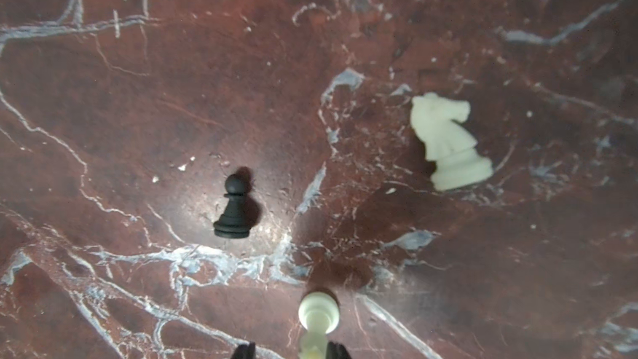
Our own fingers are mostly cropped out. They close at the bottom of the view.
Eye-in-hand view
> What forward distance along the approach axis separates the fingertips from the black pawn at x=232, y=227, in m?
The black pawn at x=232, y=227: 0.033 meters.
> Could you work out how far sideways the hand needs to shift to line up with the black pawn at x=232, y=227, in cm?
Looks like 2.3 centimeters to the left.
